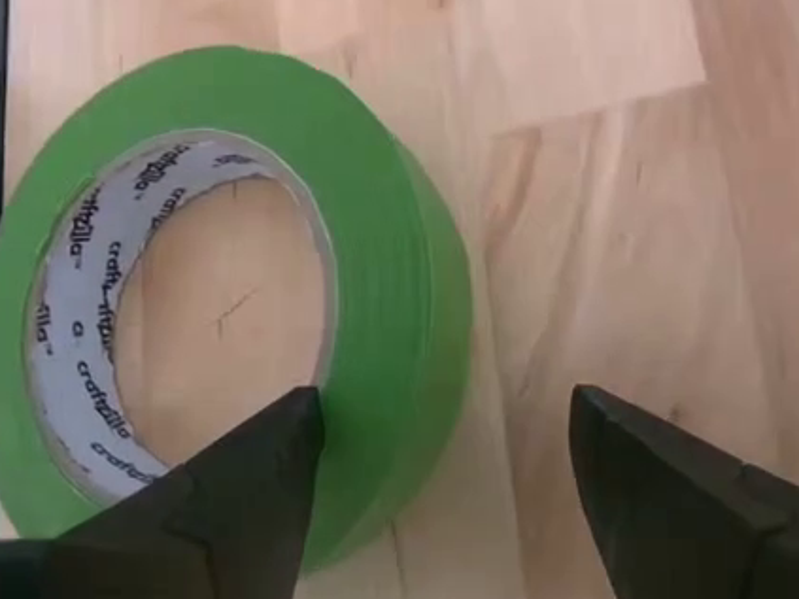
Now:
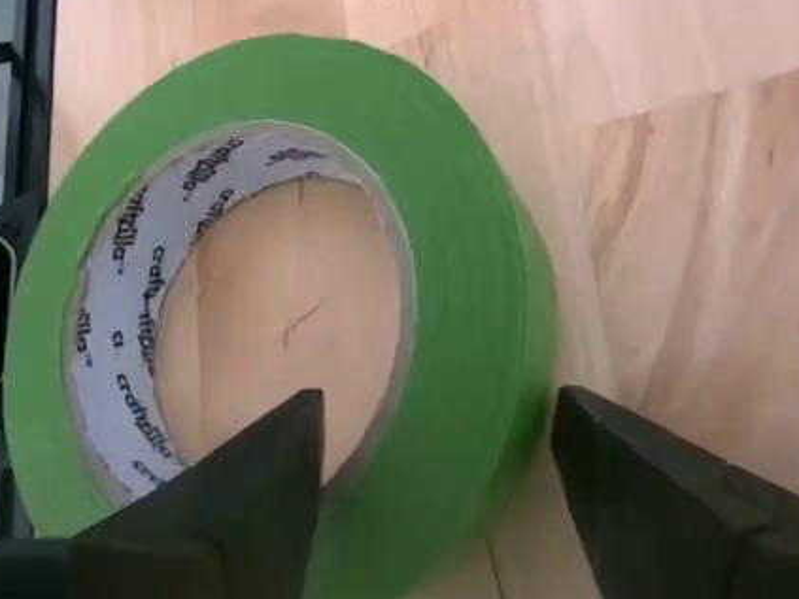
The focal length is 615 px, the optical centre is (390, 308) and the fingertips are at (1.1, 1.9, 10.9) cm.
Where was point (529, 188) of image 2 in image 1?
[435, 190]
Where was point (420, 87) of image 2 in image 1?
[345, 103]
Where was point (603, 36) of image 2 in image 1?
[504, 52]
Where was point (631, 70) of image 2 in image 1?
[526, 86]
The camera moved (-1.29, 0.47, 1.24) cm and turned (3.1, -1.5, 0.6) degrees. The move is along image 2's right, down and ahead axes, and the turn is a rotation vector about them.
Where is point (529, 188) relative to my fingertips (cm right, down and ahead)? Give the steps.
In image 1: (435, 190)
Lens distortion: small
Without the rotation = (435, 190) rotated by (-3.1, 1.5, -0.6) degrees = (450, 223)
Shift in x = 450 - 529 = -79 px
Pixels from centre = 450 - 390 = 60 px
Depth = (focal length * move right - pixels from centre * move ahead) / shift = (615 * (-1.29) - 60 * 1.24) / (-79) = (-793.35 - 74.4) / (-79) = -867.75 / (-79) = 11.0 cm
Right of the camera = (x - centre x) * depth / focal length = (529 - 390) * 11.0 / 615 = 2.5 cm
Down from the camera = (y - centre y) * depth / focal length = (188 - 308) * 11.0 / 615 = -2.1 cm
Offset = (right, down, depth) - fingertips = (2.5, -2.1, 11.0) - (1.1, 1.9, 10.9) = (1.4, -4.0, 0.1) cm
Between the fingers? no
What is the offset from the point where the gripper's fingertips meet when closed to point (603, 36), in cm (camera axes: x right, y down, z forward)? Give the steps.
In image 1: (504, 52)
Lens distortion: small
Without the rotation = (504, 52) rotated by (-3.1, 1.5, -0.6) degrees = (516, 88)
Shift in x = 516 - 603 = -87 px
Pixels from centre = 516 - 390 = 126 px
Depth = (focal length * move right - pixels from centre * move ahead) / shift = (615 * (-1.29) - 126 * 1.24) / (-87) = (-793.35 - 156.24) / (-87) = -949.59 / (-87) = 10.9 cm
Right of the camera = (x - centre x) * depth / focal length = (603 - 390) * 10.9 / 615 = 3.8 cm
Down from the camera = (y - centre y) * depth / focal length = (36 - 308) * 10.9 / 615 = -4.8 cm
Offset = (right, down, depth) - fingertips = (3.8, -4.8, 10.9) - (1.1, 1.9, 10.9) = (2.7, -6.7, 0.0) cm
Between the fingers? no
